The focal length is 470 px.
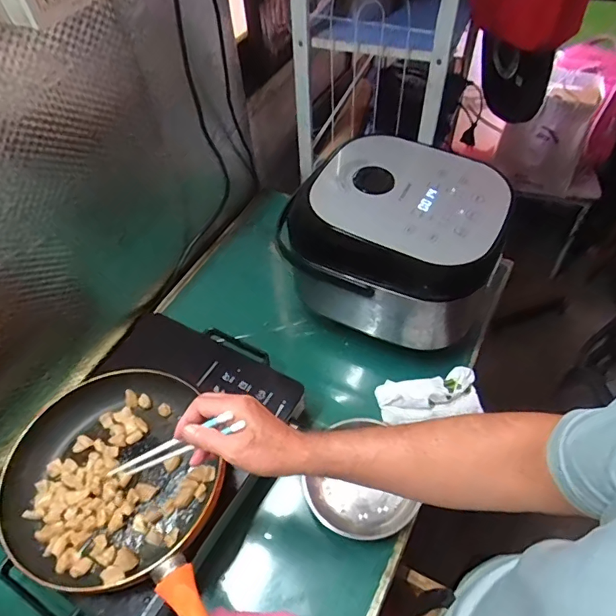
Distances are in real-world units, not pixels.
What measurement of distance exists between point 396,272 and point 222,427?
352mm

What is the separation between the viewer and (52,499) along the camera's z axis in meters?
0.63

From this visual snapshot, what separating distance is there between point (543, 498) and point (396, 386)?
0.36 metres

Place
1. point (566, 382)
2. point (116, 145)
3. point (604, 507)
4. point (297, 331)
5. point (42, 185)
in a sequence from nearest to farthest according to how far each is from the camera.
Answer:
point (604, 507), point (42, 185), point (116, 145), point (297, 331), point (566, 382)

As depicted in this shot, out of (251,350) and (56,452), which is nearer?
(56,452)

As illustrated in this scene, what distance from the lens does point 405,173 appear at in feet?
2.42

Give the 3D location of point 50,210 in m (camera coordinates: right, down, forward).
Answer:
(-0.366, -0.137, 0.690)

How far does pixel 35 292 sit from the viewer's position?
714mm

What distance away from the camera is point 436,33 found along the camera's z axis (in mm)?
852

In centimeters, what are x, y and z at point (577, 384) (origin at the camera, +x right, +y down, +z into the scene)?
(97.3, 27.7, 166.9)

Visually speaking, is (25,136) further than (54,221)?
No

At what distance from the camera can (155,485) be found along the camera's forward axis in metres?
0.63

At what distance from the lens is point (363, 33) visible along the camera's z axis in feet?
2.96

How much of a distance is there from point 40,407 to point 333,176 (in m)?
0.60

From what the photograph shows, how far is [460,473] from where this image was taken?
43.0 cm

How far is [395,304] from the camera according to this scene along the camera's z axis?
71.0 cm

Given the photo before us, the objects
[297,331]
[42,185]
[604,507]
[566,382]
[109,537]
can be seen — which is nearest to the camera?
[604,507]

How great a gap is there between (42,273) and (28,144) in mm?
182

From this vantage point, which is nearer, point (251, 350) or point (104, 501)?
point (104, 501)

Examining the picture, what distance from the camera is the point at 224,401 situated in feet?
1.60

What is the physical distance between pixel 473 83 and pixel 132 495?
1.53m

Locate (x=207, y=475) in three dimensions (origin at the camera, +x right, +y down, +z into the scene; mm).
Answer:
(-135, 225, 627)

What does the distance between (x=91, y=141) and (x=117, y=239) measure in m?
0.18
